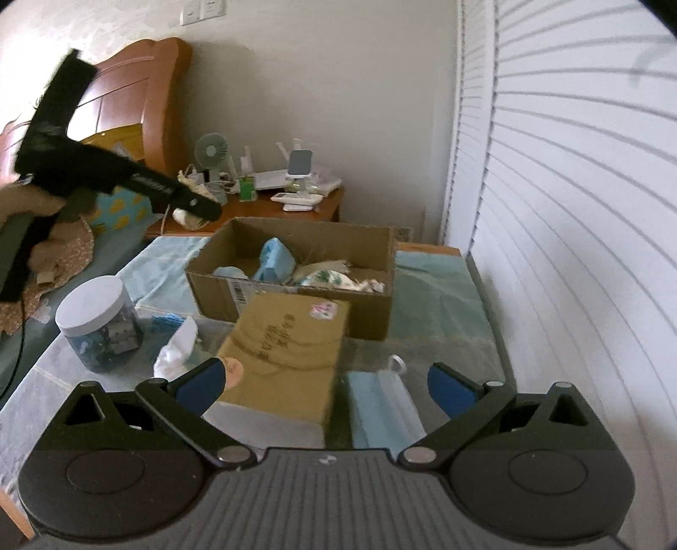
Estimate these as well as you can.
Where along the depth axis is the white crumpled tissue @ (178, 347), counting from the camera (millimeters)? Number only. 247
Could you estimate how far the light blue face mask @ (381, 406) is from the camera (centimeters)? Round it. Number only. 22
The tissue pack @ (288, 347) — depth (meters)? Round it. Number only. 0.24
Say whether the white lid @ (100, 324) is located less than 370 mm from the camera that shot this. Yes.
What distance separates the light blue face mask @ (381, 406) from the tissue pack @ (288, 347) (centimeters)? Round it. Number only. 8
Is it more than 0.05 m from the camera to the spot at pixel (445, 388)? Yes.
